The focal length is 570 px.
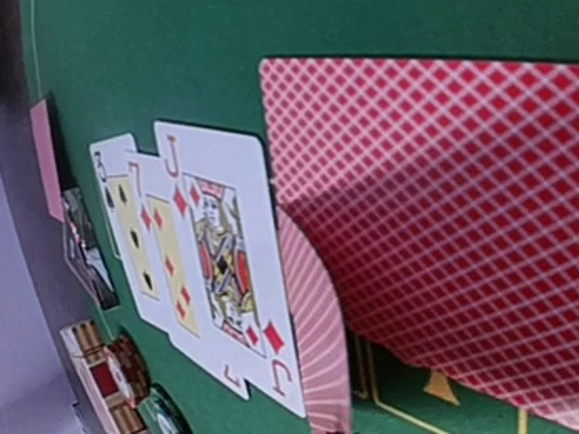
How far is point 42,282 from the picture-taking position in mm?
597

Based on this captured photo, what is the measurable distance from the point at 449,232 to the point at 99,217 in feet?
0.728

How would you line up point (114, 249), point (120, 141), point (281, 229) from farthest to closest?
point (114, 249), point (120, 141), point (281, 229)

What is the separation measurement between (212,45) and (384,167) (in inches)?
2.46

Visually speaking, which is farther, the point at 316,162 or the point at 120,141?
the point at 120,141

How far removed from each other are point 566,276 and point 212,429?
0.674 feet

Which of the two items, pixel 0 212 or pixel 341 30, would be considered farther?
pixel 0 212

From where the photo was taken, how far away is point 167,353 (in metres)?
0.261

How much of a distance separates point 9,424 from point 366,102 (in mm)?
832

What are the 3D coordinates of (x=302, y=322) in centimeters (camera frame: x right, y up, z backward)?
(0.3, -2.7, -14.4)

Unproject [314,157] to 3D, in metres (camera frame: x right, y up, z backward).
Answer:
(0.005, 0.013, -0.122)

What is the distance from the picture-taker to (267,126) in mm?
132

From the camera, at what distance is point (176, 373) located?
260mm

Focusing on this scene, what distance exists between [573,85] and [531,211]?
2.1 cm

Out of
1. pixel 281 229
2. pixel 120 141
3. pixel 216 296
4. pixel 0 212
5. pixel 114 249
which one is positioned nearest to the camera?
pixel 281 229

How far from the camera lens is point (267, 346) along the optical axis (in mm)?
170

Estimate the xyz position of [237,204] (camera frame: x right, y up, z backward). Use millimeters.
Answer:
(-14, 3, -156)

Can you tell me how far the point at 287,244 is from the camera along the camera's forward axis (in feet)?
0.459

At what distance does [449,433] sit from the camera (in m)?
0.116

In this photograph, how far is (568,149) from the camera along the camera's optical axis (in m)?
0.074

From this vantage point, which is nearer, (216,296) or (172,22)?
(172,22)

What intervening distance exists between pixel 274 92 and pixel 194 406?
0.596 feet

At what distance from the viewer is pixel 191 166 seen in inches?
6.76
